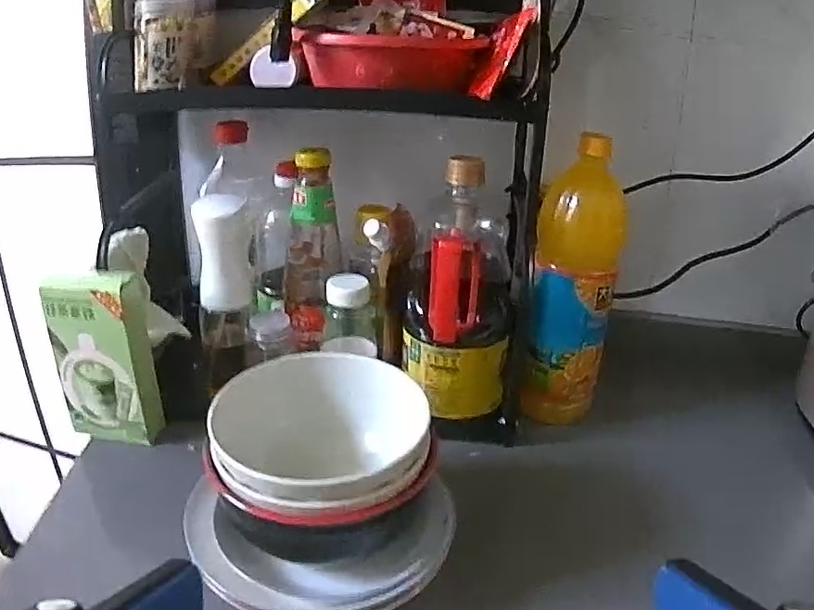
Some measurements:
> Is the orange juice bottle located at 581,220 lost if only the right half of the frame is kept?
no
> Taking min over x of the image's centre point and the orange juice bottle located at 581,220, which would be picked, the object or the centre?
the centre
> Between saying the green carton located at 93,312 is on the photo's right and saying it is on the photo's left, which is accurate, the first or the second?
the second
